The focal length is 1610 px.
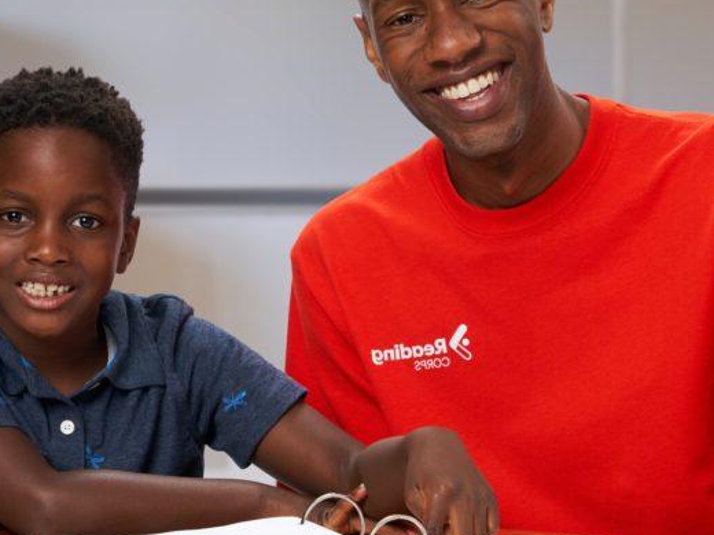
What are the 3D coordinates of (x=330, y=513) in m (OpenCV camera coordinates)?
(-0.02, 0.22, 1.47)

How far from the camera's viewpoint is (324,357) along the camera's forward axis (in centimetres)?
189

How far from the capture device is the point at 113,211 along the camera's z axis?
1695mm

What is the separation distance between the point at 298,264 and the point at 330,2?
3367 mm

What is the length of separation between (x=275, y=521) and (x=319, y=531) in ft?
0.20

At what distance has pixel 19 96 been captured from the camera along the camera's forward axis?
5.58ft

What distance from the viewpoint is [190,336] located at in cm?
176

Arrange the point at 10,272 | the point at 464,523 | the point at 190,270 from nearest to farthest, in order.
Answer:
the point at 464,523 < the point at 10,272 < the point at 190,270

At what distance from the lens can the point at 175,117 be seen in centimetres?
518

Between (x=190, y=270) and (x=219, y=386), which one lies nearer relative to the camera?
(x=219, y=386)

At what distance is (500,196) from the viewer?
5.91 feet

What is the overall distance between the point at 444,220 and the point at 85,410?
1.49 ft

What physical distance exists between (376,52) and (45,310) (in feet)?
1.57

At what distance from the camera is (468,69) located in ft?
5.64

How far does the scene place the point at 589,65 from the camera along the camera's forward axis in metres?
5.16

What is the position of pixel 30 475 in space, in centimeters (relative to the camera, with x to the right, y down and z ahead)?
(-30, 19, 149)

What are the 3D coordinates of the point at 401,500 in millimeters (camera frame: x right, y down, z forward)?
(40, 208, 1448)

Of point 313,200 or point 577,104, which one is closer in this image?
point 577,104

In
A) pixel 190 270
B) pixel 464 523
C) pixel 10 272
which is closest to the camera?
pixel 464 523

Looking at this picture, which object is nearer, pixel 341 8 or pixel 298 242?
pixel 298 242

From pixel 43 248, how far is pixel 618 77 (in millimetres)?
3775

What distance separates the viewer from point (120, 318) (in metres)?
1.75

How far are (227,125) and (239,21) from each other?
1.11 ft
